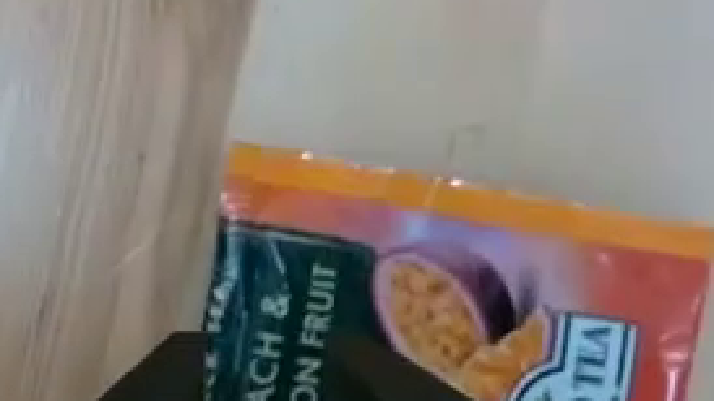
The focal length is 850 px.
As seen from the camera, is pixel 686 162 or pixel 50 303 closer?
pixel 50 303

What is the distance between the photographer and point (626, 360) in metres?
0.138

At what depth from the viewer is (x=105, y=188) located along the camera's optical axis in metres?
0.124

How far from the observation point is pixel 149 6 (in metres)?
0.126

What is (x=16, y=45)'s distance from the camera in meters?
0.122

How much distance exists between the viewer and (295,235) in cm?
12.8

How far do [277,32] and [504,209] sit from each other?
4.4cm

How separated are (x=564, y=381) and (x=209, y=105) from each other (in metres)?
0.068

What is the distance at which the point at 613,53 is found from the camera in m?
0.141

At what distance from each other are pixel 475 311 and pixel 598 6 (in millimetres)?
51

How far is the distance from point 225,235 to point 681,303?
71 millimetres

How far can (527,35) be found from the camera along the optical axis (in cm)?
13.8

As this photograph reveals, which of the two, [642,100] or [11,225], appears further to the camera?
[642,100]

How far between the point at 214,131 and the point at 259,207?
0.013 m

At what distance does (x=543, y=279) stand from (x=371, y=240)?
1.07 inches

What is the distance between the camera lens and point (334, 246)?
129 millimetres

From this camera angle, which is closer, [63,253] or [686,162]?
[63,253]

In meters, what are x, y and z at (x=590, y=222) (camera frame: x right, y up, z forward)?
(0.035, -0.004, 0.138)

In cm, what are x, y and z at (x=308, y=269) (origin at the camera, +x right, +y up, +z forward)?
(-0.8, -1.0, 12.8)

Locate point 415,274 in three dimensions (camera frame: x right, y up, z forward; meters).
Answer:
(0.008, -0.011, 0.131)

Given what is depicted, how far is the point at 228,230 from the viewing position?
12.7 centimetres
